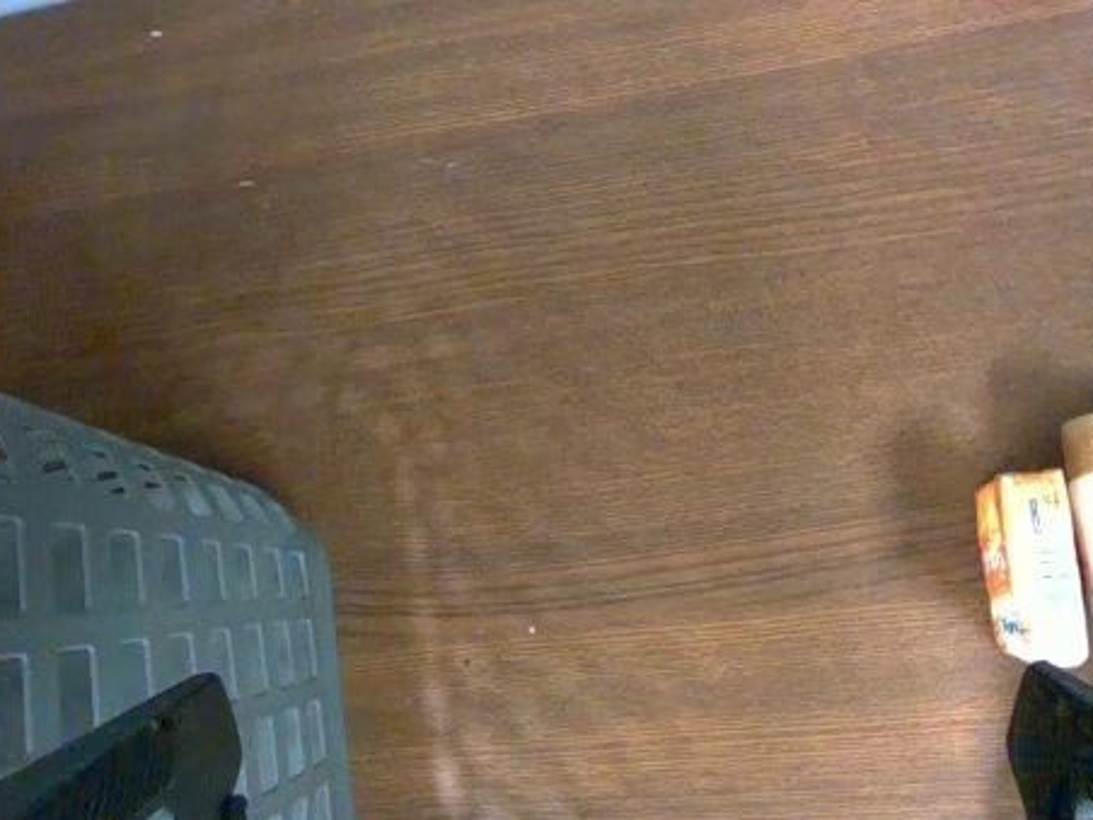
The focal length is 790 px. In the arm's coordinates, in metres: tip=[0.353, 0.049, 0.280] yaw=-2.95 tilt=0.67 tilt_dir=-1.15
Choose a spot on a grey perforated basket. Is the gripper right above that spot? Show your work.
Grey perforated basket: pixel (85, 569)
Going straight down, the gripper lands at: (731, 622)
Error right in the picture: about -0.176 m
Error up in the picture: about 0.019 m
Picture right, in the arm's axes = (cos(yaw), sin(yaw)) = (cos(-2.95), sin(-2.95)) = (-0.982, -0.190)
Picture up, in the arm's axes = (-sin(yaw), cos(yaw)) = (0.190, -0.982)
Move = error right * picture right + error up * picture up = -0.176 * (-0.982, -0.190) + 0.019 * (0.190, -0.982) = (0.176, 0.015) m
Target = tip + move = (0.353, 0.049) + (0.176, 0.015) = (0.529, 0.064) m
Length of the move = sqrt(0.176^2 + 0.015^2) = 0.177 m
Lined up (within 0.02 m)? 0.177 >= 0.02, so no
